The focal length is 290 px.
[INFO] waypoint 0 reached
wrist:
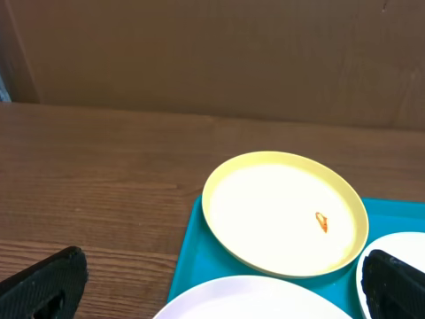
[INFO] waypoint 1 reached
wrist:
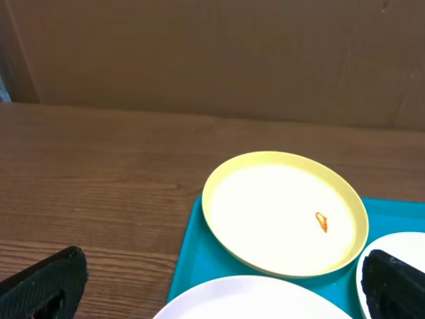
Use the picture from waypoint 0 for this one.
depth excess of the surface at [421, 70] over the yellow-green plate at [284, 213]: 17.4 centimetres
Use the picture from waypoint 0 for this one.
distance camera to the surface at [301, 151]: 49.2 centimetres
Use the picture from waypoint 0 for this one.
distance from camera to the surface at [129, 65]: 57.6 centimetres
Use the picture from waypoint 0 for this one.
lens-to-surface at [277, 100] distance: 58.0 centimetres
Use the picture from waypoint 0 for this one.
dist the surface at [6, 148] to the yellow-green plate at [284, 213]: 43.9 centimetres
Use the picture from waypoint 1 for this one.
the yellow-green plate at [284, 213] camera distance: 34.2 centimetres
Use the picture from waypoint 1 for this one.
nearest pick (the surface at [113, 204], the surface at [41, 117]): The surface at [113, 204]
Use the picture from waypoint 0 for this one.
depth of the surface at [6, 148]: 46.7 centimetres
